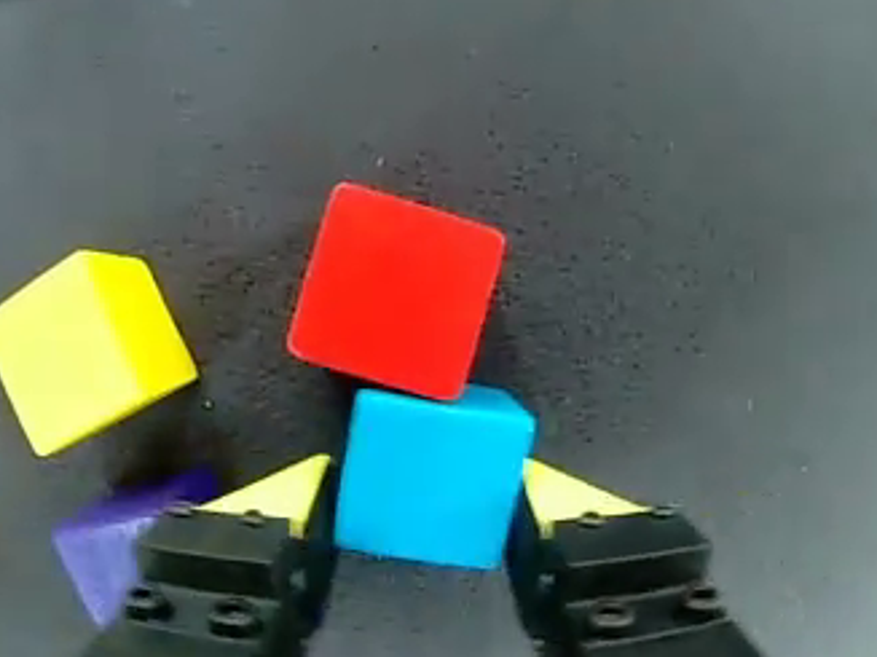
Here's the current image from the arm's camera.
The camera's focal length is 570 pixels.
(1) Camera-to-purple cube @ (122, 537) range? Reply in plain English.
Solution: Estimated at 8 cm.
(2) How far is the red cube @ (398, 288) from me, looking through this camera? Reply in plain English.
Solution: 9 cm or so.
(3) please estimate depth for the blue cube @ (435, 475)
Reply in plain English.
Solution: Estimated at 9 cm.
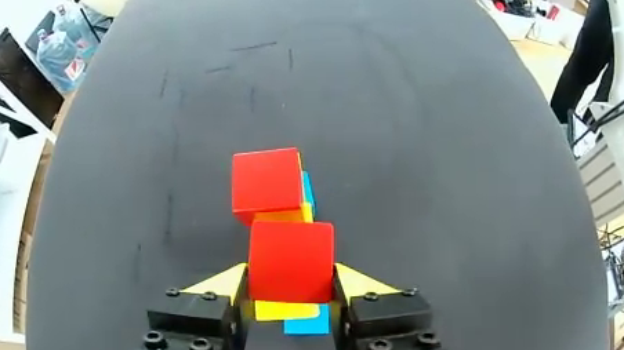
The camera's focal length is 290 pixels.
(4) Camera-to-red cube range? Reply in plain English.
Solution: Estimated at 10 cm.
